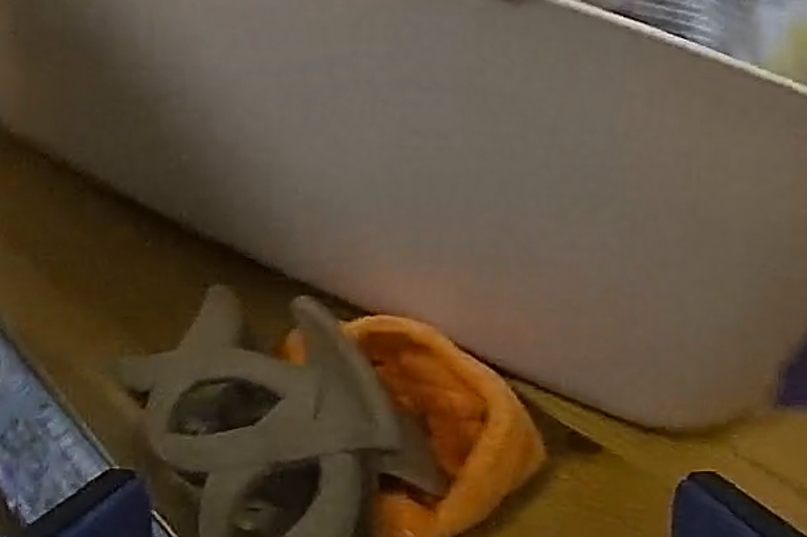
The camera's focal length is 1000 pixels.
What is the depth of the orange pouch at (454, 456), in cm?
24.5
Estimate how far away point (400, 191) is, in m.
0.224
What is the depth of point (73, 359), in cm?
26.4
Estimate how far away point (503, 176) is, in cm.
20.5
